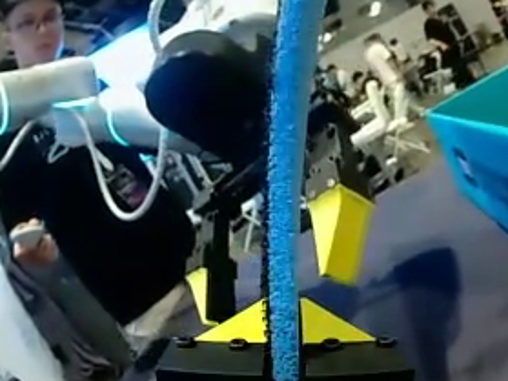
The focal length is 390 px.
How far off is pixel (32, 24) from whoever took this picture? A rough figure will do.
It's 31 in away.
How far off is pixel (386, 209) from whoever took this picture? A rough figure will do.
It's 27 in away.
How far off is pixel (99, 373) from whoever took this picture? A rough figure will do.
It's 102 in away.
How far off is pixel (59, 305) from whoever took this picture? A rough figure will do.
It's 103 in away.
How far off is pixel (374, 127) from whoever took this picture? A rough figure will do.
It's 114 in away.
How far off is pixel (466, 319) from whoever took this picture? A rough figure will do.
It's 12 in away.
